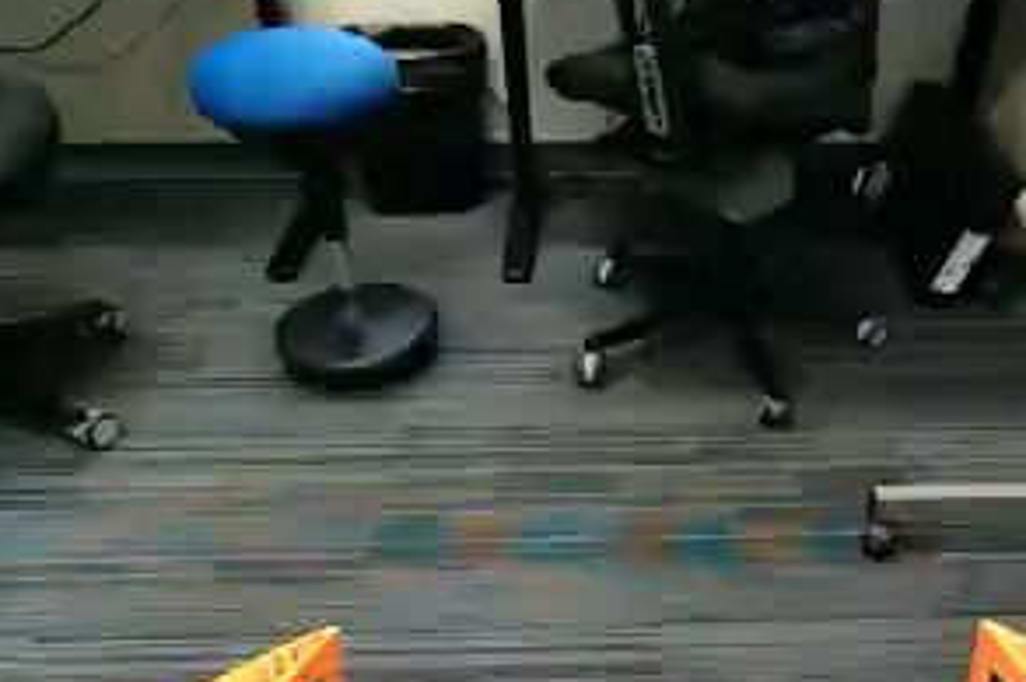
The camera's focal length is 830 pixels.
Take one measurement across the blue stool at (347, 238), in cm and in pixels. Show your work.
Real span: about 62.2 cm
Edges: (275, 30), (397, 380)
Apparent span = sqrt((397 - 275)^2 + (380 - 30)^2) = 371 px
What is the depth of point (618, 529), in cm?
135.7
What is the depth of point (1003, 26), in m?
1.997
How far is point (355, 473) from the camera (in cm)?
144.7
